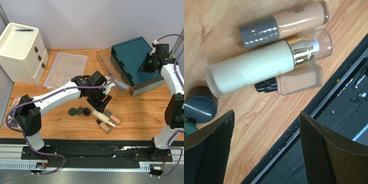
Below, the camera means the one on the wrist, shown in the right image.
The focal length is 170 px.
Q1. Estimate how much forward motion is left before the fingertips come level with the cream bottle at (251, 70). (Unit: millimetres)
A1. Approx. 74 mm.

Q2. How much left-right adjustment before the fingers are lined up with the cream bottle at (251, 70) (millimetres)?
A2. 20 mm left.

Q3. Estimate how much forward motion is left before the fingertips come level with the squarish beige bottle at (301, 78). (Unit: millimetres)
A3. Approx. 89 mm.

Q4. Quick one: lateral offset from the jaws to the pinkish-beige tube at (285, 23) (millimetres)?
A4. 22 mm right.

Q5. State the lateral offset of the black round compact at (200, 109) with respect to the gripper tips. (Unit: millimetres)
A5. 90 mm left.

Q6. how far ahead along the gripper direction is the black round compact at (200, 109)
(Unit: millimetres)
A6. Approx. 44 mm.

